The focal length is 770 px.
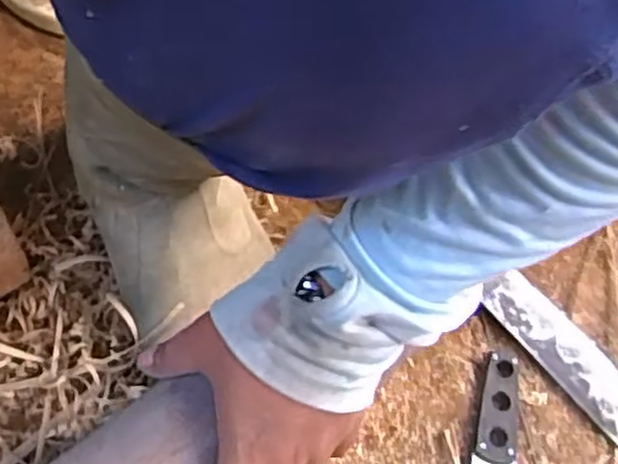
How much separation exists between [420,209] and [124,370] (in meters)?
0.26

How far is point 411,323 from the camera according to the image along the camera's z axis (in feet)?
1.18

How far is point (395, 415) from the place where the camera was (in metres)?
0.53

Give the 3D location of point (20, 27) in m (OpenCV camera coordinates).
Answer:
(-0.233, -0.163, 0.621)

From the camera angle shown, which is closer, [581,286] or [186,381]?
[186,381]

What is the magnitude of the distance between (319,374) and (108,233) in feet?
0.68

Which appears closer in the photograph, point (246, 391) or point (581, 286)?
point (246, 391)

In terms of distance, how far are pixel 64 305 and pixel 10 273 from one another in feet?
0.14

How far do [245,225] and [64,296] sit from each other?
134 mm

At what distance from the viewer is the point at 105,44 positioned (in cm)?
25.2

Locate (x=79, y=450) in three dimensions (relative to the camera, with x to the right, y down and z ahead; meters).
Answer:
(-0.125, 0.119, 0.398)

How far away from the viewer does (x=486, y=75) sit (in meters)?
0.19

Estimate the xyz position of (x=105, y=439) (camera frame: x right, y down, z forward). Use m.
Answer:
(-0.111, 0.113, 0.401)

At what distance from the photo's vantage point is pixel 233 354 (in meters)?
0.38

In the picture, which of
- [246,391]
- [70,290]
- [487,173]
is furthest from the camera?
[70,290]

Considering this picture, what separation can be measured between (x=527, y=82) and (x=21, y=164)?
46.7 cm

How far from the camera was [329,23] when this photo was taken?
0.585 feet

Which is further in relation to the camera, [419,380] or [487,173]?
[419,380]

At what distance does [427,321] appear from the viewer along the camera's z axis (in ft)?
1.19

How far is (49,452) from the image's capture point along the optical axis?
46.8 cm

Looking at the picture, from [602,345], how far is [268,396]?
0.994 ft

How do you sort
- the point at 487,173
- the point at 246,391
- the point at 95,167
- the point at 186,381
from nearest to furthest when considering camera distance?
the point at 487,173 → the point at 246,391 → the point at 186,381 → the point at 95,167

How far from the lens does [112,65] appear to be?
0.27 metres
